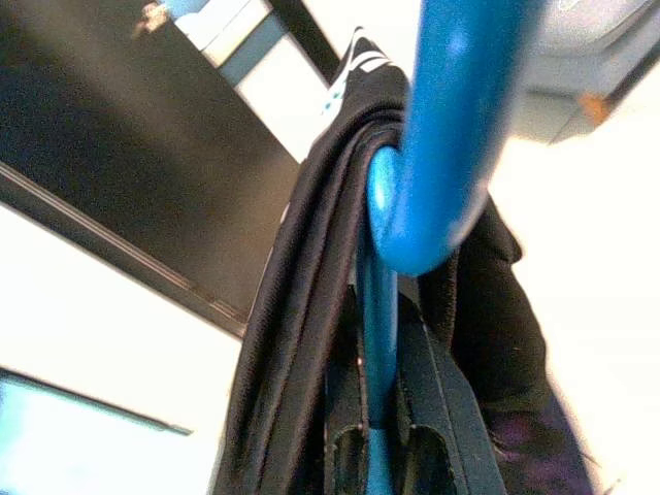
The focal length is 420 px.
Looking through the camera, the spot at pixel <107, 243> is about 100.1cm away.
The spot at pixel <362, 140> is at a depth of 8.3cm.
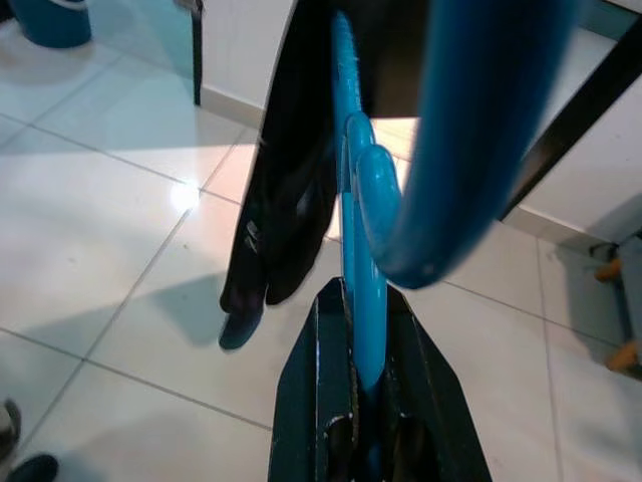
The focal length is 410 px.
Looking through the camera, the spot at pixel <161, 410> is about 84.1cm away.
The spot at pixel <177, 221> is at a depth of 109.3cm.
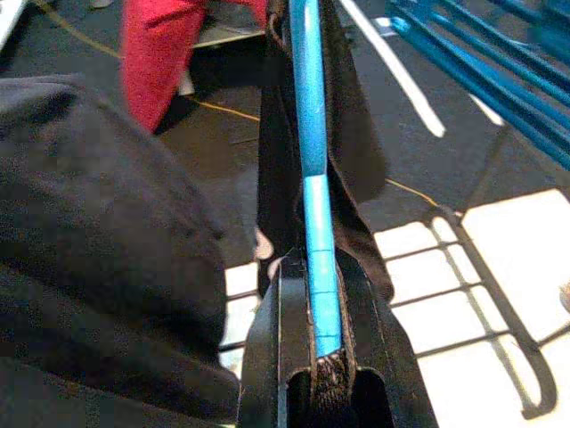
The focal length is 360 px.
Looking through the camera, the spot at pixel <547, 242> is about 89.2cm away.
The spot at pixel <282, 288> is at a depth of 8.0cm.
